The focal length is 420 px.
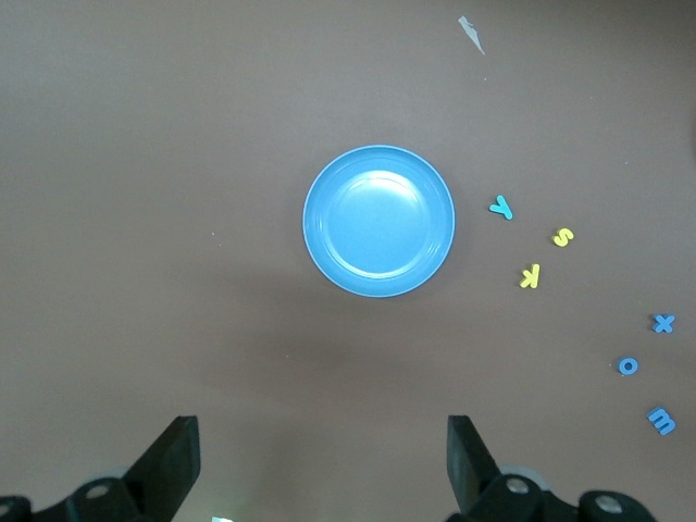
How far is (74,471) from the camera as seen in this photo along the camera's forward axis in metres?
0.664

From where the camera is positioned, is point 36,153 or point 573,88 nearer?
point 573,88

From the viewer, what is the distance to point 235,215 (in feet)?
1.911

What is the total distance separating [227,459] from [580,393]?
533 mm

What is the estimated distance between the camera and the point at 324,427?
628 mm

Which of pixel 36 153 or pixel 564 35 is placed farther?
pixel 36 153

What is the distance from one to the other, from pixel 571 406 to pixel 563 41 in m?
0.492

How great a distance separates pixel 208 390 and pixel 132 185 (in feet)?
1.037

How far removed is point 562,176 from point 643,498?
492 mm

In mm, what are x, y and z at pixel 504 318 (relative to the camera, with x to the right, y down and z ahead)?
(213, 73, 586)

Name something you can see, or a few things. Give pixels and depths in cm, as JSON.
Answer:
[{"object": "blue plate", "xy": [378, 221], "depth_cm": 56.5}]

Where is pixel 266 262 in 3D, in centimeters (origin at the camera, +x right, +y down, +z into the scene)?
(-11.8, -0.5, 59.1)

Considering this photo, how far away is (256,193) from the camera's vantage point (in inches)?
22.67

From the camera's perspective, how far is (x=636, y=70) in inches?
20.61

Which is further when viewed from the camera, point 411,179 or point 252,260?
point 252,260

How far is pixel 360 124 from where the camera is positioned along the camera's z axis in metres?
0.553

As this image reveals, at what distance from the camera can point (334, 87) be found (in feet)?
1.795

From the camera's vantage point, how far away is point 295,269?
0.591 meters
